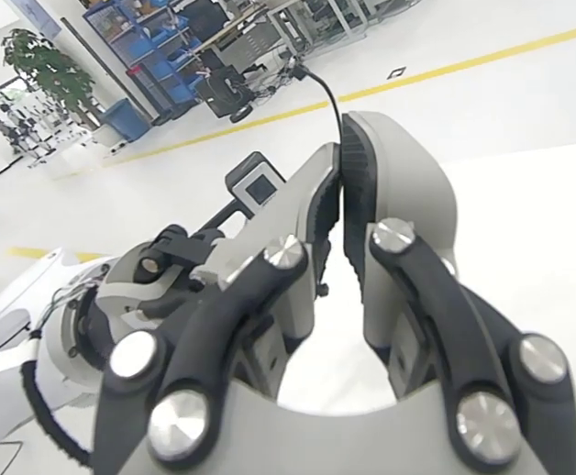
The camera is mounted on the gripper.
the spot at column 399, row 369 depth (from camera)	0.09m.
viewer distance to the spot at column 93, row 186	4.59m.
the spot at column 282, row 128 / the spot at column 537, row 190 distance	2.68m.
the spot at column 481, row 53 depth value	2.04m.
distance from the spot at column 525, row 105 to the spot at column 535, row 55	0.43m.
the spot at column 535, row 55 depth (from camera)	1.74m.
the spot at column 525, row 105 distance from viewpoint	1.57m.
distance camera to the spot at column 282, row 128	2.99m.
